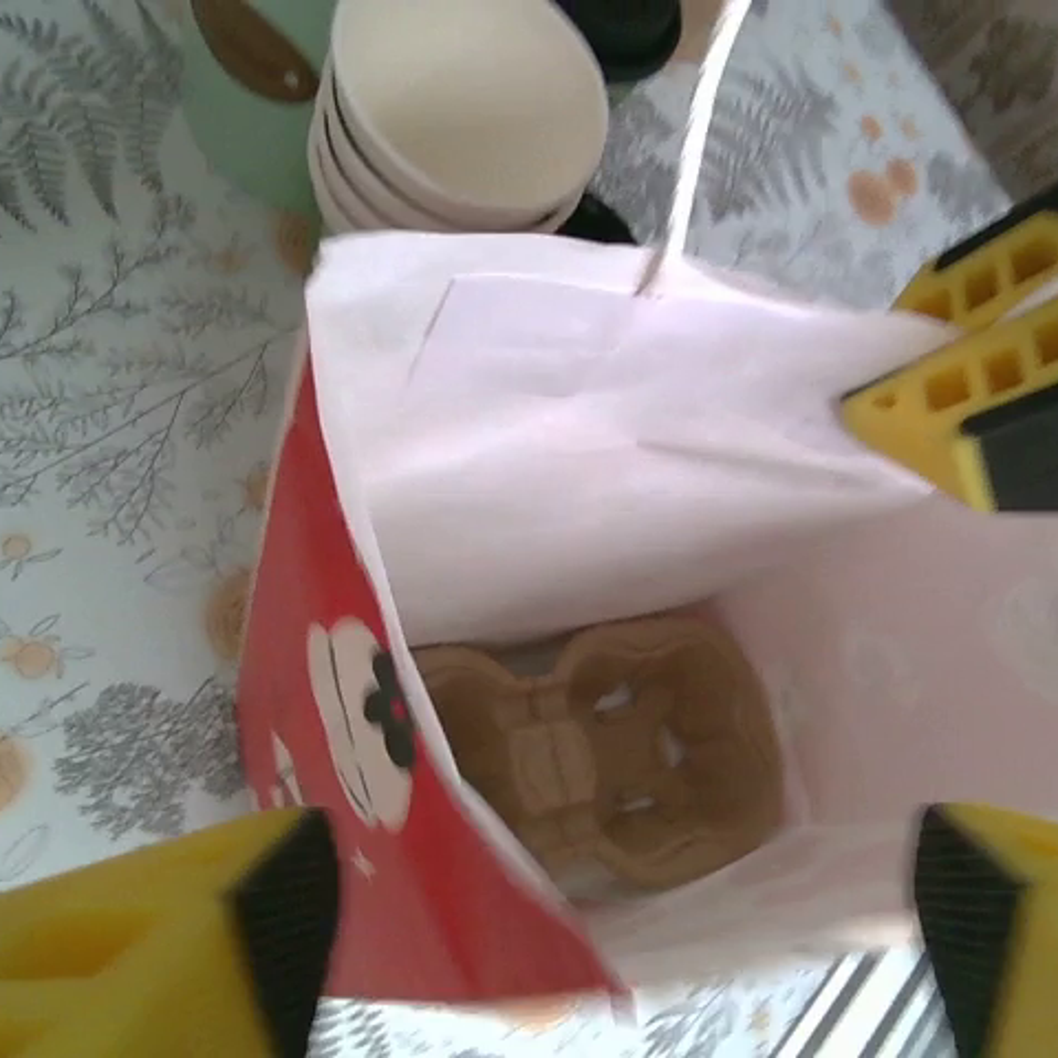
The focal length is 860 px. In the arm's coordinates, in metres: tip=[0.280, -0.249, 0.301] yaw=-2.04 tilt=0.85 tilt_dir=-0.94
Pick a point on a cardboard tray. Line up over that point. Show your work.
Cardboard tray: at (602, 761)
Going straight down, the gripper lands at: (295, 799)
Error right in the picture ≈ 0.117 m
Error up in the picture ≈ 0.013 m
Picture right, in the arm's axes = (cos(yaw), sin(yaw)) = (cos(-2.04), sin(-2.04)) = (-0.452, -0.892)
Picture up, in the arm's axes = (-sin(yaw), cos(yaw)) = (0.892, -0.452)
Move = error right × picture right + error up × picture up = 0.117 × (-0.452, -0.892) + 0.013 × (0.892, -0.452) = (-0.041, -0.110) m
New position = tip + move = (0.280, -0.249) + (-0.041, -0.110) = (0.239, -0.359) m
Distance to move = √((-0.041)² + (-0.110)²) = 0.117 m
Lined up to begin with (within 0.02 m)? 0.117 ≥ 0.02, so no
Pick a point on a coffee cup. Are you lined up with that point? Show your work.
Coffee cup: at (466, 100)
Going straight down, the gripper lands at: (295, 799)
Error right in the picture ≈ 0.013 m
Error up in the picture ≈ 0.207 m
Picture right, in the arm's axes = (cos(yaw), sin(yaw)) = (cos(-2.04), sin(-2.04)) = (-0.452, -0.892)
Picture up, in the arm's axes = (-sin(yaw), cos(yaw)) = (0.892, -0.452)
Move = error right × picture right + error up × picture up = 0.013 × (-0.452, -0.892) + 0.207 × (0.892, -0.452) = (0.179, -0.105) m
New position = tip + move = (0.280, -0.249) + (0.179, -0.105) = (0.459, -0.354) m
Distance to move = √(0.179² + (-0.105)²) = 0.208 m
Lined up (within 0.02 m)? 0.208 ≥ 0.02, so no
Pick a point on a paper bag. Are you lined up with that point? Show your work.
Paper bag: at (556, 439)
Going straight down, the gripper lands at: (295, 799)
Error right in the picture ≈ 0.030 m
Error up in the picture ≈ 0.086 m
Picture right, in the arm's axes = (cos(yaw), sin(yaw)) = (cos(-2.04), sin(-2.04)) = (-0.452, -0.892)
Picture up, in the arm's axes = (-sin(yaw), cos(yaw)) = (0.892, -0.452)
Move = error right × picture right + error up × picture up = 0.030 × (-0.452, -0.892) + 0.086 × (0.892, -0.452) = (0.063, -0.066) m
New position = tip + move = (0.280, -0.249) + (0.063, -0.066) = (0.343, -0.315) m
Distance to move = √(0.063² + (-0.066)²) = 0.091 m
Lined up (within 0.02 m)? 0.091 ≥ 0.02, so no
